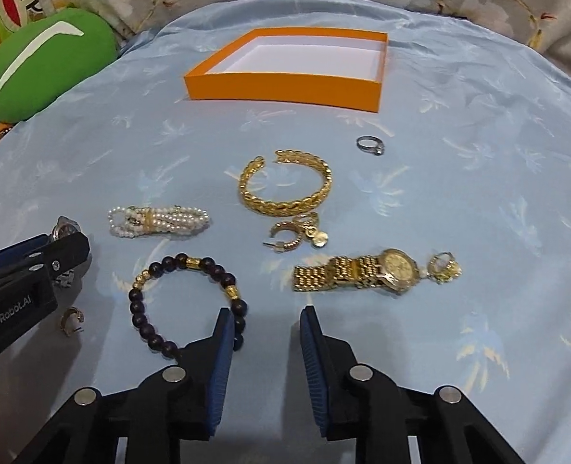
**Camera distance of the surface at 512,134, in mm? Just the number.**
226

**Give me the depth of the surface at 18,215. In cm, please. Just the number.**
20.7

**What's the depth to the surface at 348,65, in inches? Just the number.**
13.1

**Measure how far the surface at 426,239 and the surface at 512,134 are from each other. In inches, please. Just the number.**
7.8

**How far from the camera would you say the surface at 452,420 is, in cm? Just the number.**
5.5

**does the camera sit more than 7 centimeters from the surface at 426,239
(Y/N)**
Y

